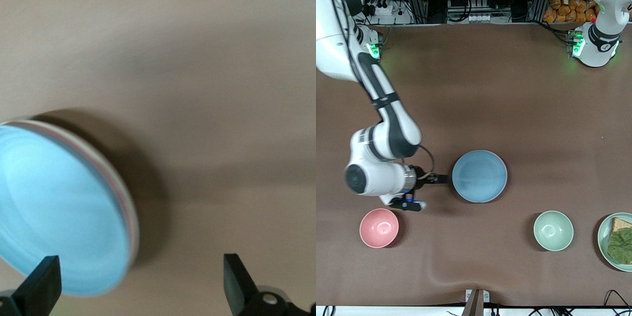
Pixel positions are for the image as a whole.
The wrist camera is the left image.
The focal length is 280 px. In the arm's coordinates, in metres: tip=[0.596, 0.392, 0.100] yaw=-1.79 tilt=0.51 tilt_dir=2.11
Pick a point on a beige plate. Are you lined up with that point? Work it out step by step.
Beige plate: pixel (133, 228)
Where the gripper would land: (190, 179)
Gap right in the picture ≈ -0.040 m
Gap up in the picture ≈ -0.039 m
Picture right, in the arm's axes = (cos(yaw), sin(yaw)) = (cos(-1.79), sin(-1.79)) = (-0.217, -0.976)
Picture up, in the arm's axes = (-sin(yaw), cos(yaw)) = (0.976, -0.217)
Move = gap right × picture right + gap up × picture up = -0.040 × (-0.217, -0.976) + (-0.039) × (0.976, -0.217) = (-0.029, 0.048) m
Target = tip + move = (0.596, 0.392) + (-0.029, 0.048) = (0.567, 0.440) m
Length of the move = √((-0.029)² + 0.048²) = 0.056 m
Lined up (within 0.02 m)? 0.056 ≥ 0.02, so no
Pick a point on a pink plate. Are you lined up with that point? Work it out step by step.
Pink plate: pixel (118, 187)
Where the gripper would land: (190, 179)
Gap right in the picture ≈ -0.051 m
Gap up in the picture ≈ 0.000 m
Picture right, in the arm's axes = (cos(yaw), sin(yaw)) = (cos(-1.79), sin(-1.79)) = (-0.217, -0.976)
Picture up, in the arm's axes = (-sin(yaw), cos(yaw)) = (0.976, -0.217)
Move = gap right × picture right + gap up × picture up = -0.051 × (-0.217, -0.976) + 0.000 × (0.976, -0.217) = (0.011, 0.050) m
Target = tip + move = (0.596, 0.392) + (0.011, 0.050) = (0.607, 0.442) m
Length of the move = √(0.011² + 0.050²) = 0.051 m
Lined up (within 0.02 m)? 0.051 ≥ 0.02, so no
